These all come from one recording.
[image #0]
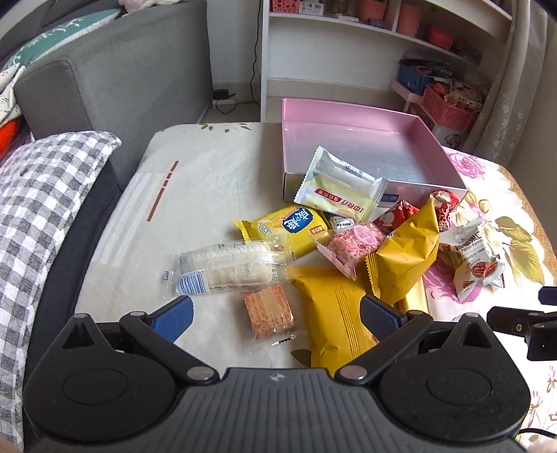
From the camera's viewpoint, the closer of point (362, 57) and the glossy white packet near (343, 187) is the glossy white packet near (343, 187).
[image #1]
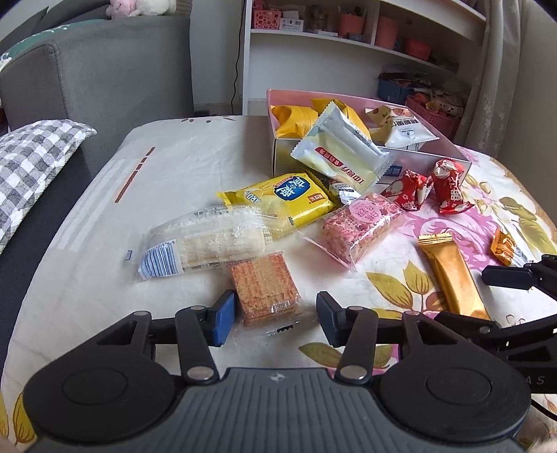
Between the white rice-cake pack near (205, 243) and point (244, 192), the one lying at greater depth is point (244, 192).
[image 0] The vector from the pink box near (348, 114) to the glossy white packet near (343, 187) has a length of 215 mm.
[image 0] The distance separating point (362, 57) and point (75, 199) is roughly 1235 mm.
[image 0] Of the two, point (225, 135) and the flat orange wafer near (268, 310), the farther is point (225, 135).
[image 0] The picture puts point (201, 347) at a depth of 204 mm.
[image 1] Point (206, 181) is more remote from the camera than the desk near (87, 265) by 79 mm.
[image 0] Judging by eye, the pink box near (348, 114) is 395 mm from the camera.
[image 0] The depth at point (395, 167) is 354 mm.
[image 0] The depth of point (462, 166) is 382 mm.
